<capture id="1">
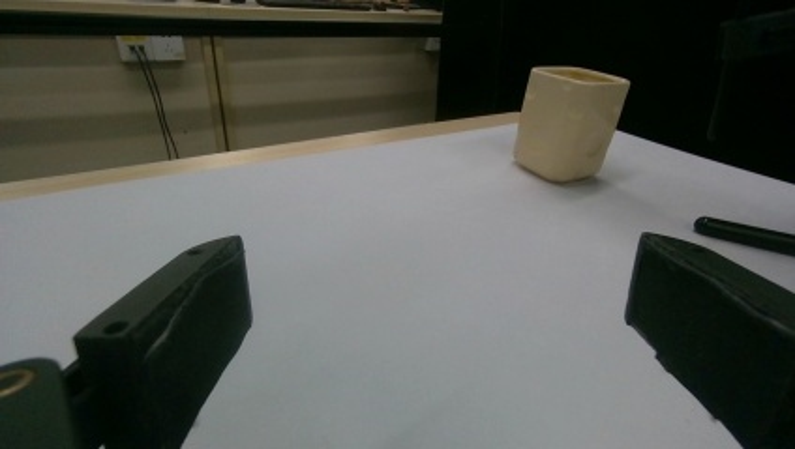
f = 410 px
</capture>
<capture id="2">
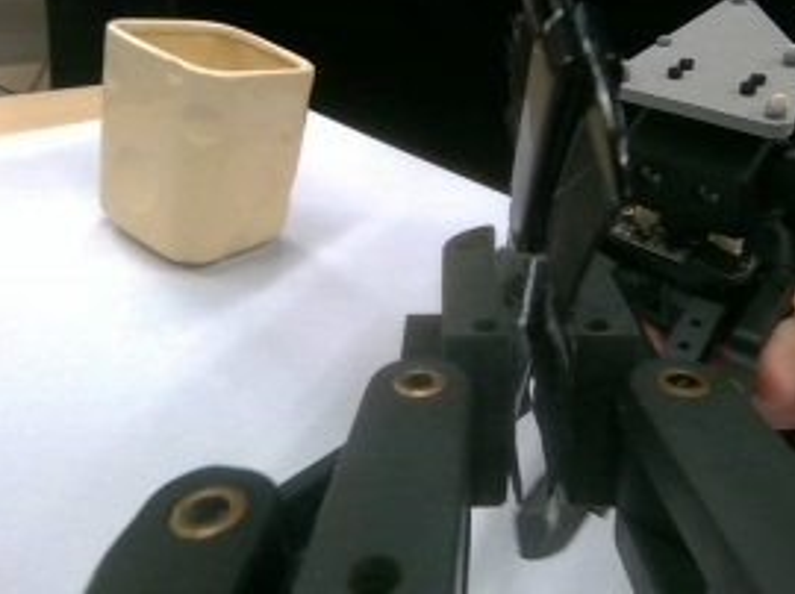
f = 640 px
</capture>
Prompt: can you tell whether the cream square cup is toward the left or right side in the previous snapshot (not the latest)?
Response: right

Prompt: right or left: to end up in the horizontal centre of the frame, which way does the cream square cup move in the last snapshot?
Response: right

